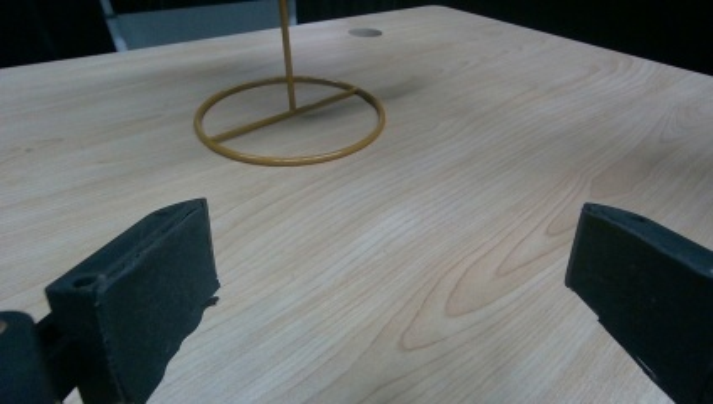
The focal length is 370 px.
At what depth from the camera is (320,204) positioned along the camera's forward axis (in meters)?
0.226

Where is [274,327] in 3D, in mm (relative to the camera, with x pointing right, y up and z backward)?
(-36, -55, -160)

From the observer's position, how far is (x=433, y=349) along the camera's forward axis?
0.508 feet

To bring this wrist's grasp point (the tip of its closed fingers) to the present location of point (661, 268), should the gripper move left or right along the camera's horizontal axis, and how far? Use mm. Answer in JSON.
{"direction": "right", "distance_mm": 47}

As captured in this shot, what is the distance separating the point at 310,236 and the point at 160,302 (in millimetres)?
137

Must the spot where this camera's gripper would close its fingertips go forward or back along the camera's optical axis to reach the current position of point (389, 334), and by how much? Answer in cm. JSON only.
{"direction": "forward", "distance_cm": 4.6}

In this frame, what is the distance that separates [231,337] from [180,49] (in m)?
0.415

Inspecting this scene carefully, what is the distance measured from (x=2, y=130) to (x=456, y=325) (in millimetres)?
361

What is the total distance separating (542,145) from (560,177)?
0.045 m

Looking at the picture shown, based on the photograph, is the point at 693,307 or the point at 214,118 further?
the point at 214,118

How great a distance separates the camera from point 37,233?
0.199 metres

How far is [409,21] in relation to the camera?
596mm

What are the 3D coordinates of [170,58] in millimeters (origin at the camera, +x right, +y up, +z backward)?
(-217, 168, -423)

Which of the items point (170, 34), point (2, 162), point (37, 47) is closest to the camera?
point (2, 162)

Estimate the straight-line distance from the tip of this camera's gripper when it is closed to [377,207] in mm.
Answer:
112

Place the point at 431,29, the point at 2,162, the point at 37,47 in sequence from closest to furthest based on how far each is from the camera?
the point at 2,162 → the point at 431,29 → the point at 37,47

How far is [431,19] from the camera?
0.608 m

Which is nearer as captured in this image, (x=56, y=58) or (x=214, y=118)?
(x=214, y=118)

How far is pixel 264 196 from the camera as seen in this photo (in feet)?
0.759

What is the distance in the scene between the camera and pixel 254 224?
210mm

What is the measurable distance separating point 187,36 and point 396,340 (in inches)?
69.45

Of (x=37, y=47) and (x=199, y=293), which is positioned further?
(x=37, y=47)

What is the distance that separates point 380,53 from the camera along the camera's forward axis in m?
0.464

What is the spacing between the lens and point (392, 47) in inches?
18.98

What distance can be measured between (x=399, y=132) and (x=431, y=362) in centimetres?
19.6

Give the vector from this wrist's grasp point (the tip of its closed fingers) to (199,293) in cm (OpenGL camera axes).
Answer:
(-4.5, -1.3, 3.2)

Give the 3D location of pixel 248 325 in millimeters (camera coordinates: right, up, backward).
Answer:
(-48, -54, -160)
